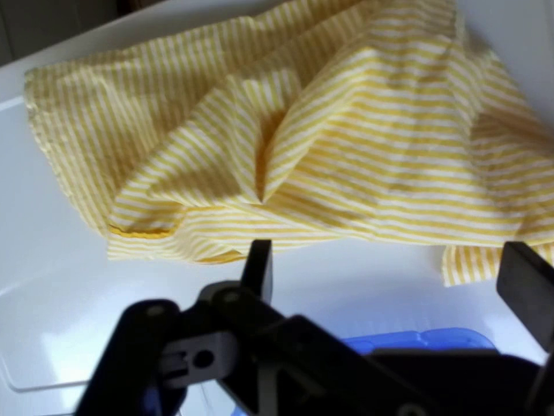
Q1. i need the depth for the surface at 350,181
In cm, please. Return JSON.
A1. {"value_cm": 30.1}

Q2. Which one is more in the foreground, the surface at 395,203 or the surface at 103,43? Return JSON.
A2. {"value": "surface at 395,203"}

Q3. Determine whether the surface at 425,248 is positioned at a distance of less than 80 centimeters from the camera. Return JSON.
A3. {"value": true}

